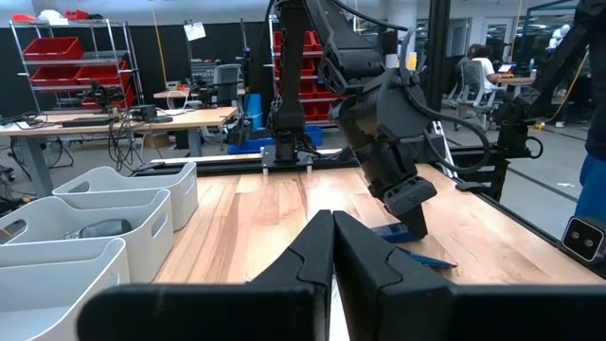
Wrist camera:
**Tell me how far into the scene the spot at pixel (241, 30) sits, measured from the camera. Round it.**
About 13 ft.

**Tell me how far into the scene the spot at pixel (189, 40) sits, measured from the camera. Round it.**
About 13 ft.

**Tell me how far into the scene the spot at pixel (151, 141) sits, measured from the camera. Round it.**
About 12 ft.

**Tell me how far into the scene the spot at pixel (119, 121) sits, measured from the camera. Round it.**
About 6 ft.

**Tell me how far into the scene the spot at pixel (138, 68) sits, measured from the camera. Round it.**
About 13 ft.

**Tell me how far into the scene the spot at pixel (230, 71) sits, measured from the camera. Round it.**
About 10 ft.

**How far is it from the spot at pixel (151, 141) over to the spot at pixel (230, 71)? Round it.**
About 4 ft.

